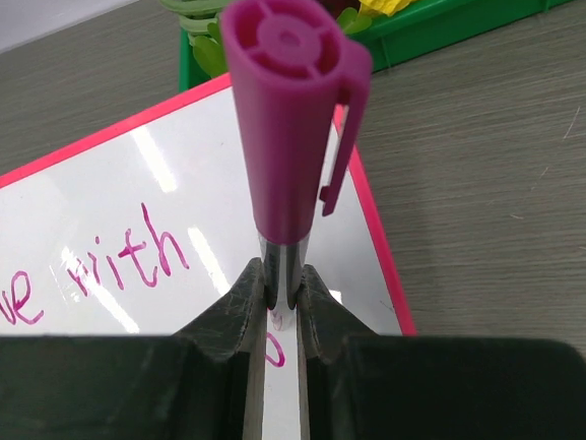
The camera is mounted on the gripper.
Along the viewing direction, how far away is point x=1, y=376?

3.2cm

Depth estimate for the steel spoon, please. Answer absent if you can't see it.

absent

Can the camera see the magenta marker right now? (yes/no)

yes

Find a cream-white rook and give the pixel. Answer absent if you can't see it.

absent

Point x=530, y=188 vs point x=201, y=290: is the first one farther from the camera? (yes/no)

yes

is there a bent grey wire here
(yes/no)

no

